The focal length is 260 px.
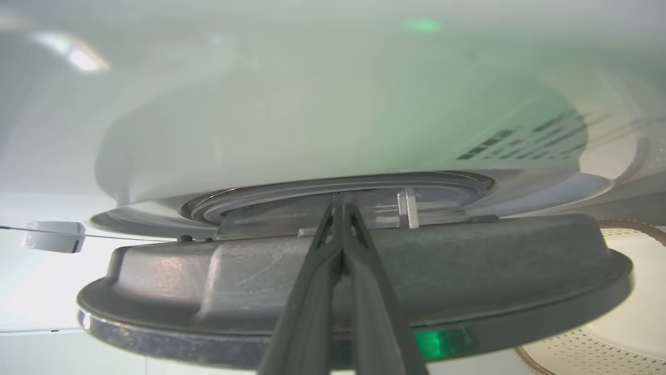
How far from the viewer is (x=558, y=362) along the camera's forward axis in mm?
377

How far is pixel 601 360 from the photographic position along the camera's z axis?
35.0cm
